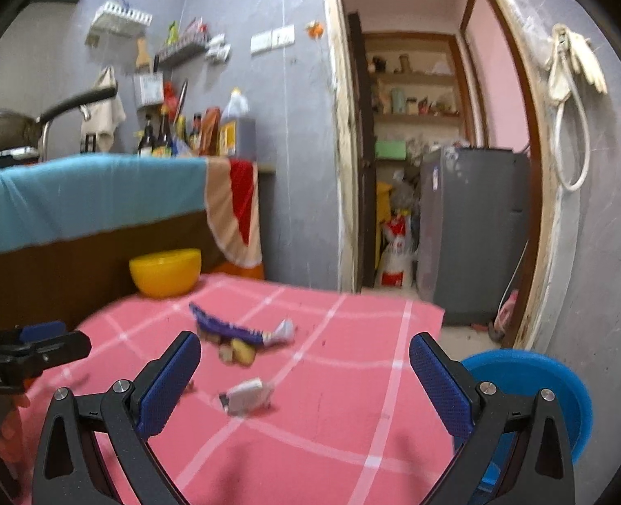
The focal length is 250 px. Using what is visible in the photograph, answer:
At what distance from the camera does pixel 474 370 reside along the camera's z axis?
305mm

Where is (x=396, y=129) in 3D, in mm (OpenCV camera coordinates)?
(684, -973, 1736)

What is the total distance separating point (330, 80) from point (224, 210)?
0.516 m

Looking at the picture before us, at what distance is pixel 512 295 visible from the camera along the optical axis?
0.871 metres

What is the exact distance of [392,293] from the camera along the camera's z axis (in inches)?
58.91

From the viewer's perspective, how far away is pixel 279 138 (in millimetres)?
740

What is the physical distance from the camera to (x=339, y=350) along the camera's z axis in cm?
25.4

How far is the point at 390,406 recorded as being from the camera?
0.159m

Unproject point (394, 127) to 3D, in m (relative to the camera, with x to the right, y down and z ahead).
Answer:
(0.672, -0.987, 1.735)

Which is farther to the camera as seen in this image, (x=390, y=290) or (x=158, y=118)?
(x=390, y=290)

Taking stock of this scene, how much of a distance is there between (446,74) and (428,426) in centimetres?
221.4

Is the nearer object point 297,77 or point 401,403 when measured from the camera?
point 401,403

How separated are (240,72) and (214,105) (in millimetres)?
161

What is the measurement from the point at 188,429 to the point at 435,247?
1.185 meters

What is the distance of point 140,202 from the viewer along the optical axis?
0.349 meters

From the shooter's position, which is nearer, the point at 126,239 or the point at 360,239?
the point at 126,239

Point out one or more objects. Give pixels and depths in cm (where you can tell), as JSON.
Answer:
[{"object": "long purple wrapper", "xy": [227, 327], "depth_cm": 27.3}, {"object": "blue tub", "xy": [530, 370]}, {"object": "yellow bowl", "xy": [166, 272], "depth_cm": 34.0}, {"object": "grey appliance", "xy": [472, 229], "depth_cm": 93.3}, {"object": "small silver wrapper", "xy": [245, 396], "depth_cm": 16.3}]

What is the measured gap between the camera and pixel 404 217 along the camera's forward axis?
1.559m
